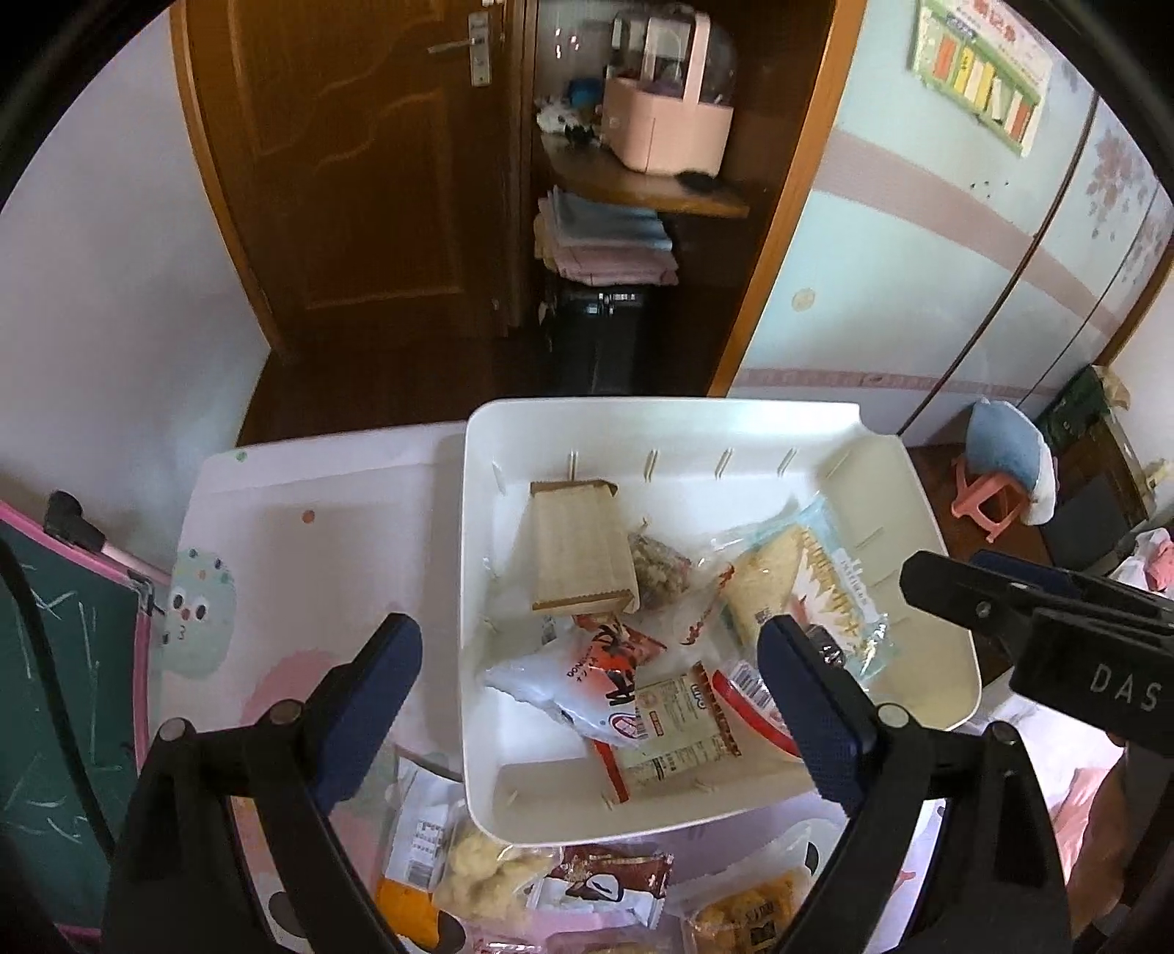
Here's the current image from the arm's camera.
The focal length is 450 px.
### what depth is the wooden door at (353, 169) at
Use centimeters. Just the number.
80.5

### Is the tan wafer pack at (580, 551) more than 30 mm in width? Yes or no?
Yes

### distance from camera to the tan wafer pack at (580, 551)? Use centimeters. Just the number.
27.3

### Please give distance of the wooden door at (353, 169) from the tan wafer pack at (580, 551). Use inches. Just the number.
45.9

